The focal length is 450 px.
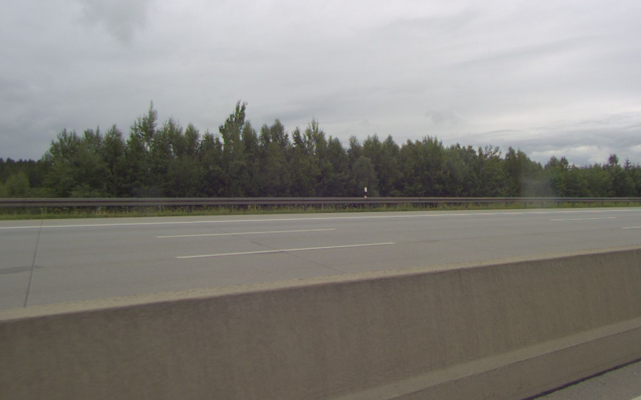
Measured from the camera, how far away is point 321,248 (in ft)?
35.7

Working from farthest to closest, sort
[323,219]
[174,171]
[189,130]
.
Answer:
[189,130] > [174,171] > [323,219]

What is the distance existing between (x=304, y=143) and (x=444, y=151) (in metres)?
24.3

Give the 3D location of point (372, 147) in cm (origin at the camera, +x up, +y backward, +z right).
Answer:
(785, -6911, 798)

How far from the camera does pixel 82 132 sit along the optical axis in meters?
51.6

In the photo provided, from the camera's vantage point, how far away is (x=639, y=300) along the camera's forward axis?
4.25m

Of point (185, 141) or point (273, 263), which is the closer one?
point (273, 263)

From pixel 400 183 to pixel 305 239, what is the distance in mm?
61962

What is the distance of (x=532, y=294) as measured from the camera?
3486mm

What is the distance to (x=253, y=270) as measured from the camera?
819 cm

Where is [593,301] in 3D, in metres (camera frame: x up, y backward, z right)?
(-0.83, -3.87, 2.33)

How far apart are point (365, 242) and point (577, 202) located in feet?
99.8

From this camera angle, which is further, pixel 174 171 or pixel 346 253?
pixel 174 171

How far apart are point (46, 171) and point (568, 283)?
173 feet

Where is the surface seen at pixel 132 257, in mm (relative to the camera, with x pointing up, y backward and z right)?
(-1099, -9105, -3785)

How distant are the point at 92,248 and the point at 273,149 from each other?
4940cm

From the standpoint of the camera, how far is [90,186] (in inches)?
1918

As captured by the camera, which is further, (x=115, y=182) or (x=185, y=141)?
(x=185, y=141)

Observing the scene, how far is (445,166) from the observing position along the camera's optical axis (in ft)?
237

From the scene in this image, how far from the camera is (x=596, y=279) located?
12.9 ft

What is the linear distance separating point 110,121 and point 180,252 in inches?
1842

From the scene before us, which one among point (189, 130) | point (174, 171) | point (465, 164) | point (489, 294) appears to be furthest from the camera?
point (465, 164)

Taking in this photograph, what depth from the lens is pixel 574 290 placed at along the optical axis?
3781 millimetres
